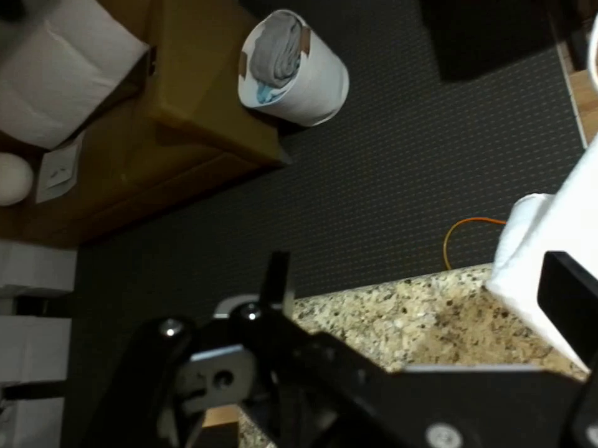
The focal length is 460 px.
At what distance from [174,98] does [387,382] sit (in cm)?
174.6

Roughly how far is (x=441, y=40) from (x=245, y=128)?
2.906ft

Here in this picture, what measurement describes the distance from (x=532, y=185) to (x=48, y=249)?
2.900m

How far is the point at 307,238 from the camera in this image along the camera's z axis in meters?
2.017

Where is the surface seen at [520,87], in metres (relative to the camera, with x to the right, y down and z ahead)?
(0.772, -0.478, 1.541)

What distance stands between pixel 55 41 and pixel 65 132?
0.578 metres

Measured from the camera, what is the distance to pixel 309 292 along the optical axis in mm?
1949

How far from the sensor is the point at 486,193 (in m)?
1.544

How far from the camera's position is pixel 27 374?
2.836 m

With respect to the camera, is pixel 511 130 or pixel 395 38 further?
pixel 395 38

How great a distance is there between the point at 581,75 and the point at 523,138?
0.907 feet

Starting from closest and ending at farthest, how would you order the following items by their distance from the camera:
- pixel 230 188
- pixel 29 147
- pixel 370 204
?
1. pixel 370 204
2. pixel 230 188
3. pixel 29 147

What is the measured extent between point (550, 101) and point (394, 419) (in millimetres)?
1678

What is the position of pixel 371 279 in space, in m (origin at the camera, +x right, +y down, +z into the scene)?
(0.284, 0.217, 1.762)

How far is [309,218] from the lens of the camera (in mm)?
2036

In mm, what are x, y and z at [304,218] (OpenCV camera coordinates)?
(26, -27, 2053)

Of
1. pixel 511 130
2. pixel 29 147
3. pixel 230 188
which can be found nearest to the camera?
pixel 511 130

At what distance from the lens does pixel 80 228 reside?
2.823m

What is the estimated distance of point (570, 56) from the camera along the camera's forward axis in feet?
4.937

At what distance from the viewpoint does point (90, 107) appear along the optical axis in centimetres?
245.4

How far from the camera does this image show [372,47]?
2007 mm

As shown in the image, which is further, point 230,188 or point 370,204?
point 230,188

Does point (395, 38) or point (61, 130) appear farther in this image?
point (61, 130)
